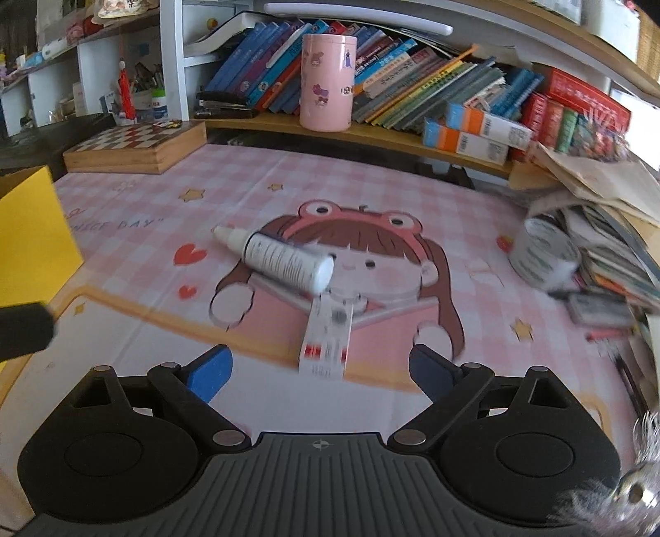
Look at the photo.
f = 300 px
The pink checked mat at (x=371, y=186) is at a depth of 40 centimeters.
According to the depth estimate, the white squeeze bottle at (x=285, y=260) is 24 centimeters from the camera.
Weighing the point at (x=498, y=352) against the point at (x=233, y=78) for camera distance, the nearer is the point at (x=498, y=352).
